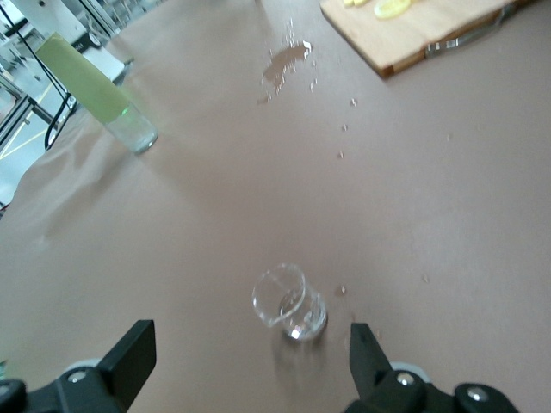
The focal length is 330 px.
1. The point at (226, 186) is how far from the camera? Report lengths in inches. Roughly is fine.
19 in.
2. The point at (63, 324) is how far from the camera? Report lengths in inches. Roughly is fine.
18 in.
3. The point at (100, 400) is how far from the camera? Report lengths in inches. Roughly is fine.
4 in.
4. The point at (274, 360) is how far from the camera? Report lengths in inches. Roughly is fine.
12 in.
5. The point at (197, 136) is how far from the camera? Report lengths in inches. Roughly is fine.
24 in.
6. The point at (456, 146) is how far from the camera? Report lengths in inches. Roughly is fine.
14 in.
